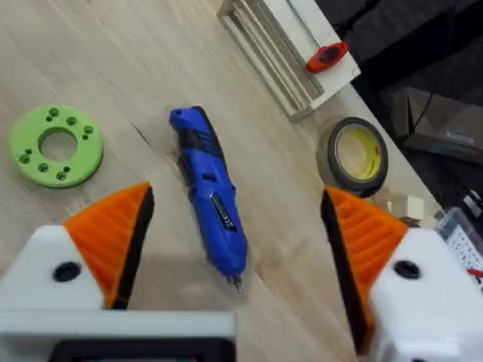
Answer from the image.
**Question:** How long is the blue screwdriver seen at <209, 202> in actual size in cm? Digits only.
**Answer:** 22.7

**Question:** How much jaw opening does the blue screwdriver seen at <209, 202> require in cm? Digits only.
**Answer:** 5.3

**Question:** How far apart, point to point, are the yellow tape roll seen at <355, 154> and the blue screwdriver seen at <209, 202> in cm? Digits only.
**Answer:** 25.7

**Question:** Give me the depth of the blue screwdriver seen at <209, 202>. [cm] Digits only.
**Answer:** 41.4

